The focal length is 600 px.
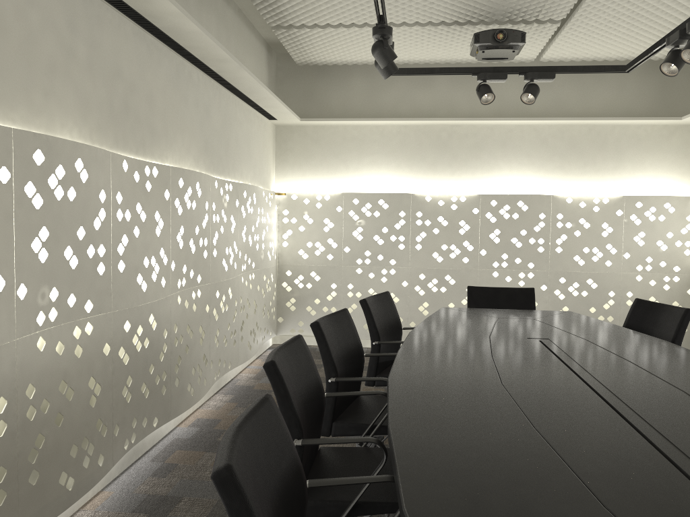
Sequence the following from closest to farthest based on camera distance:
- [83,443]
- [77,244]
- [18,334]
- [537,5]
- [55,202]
1. [18,334]
2. [55,202]
3. [77,244]
4. [83,443]
5. [537,5]

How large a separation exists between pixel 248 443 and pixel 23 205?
123cm

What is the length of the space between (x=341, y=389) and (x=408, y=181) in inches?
128

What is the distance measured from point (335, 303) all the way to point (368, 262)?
19.0 inches

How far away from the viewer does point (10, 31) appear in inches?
74.2

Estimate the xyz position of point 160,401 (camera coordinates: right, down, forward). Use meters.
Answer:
(-0.91, 0.71, 2.96)

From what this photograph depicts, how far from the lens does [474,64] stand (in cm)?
524

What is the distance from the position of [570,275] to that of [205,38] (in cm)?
362

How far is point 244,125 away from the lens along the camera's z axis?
4.48m

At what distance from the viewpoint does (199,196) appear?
339cm

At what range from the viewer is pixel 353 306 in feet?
18.0

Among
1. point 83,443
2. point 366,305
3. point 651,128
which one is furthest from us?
point 651,128

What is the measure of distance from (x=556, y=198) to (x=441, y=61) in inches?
59.6

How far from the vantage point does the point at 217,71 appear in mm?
3538

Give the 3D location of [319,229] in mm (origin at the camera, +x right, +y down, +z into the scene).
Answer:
(-232, -262, 5337)

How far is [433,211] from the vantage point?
206 inches

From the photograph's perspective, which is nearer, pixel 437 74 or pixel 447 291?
pixel 437 74

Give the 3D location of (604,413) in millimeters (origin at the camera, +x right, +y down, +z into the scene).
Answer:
(672, 402, 1545)

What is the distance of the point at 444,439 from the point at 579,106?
4.56m

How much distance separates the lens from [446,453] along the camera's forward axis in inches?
49.4

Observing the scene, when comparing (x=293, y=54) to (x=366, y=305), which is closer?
(x=366, y=305)

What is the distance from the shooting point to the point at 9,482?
6.04 ft

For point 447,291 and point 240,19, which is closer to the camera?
point 240,19
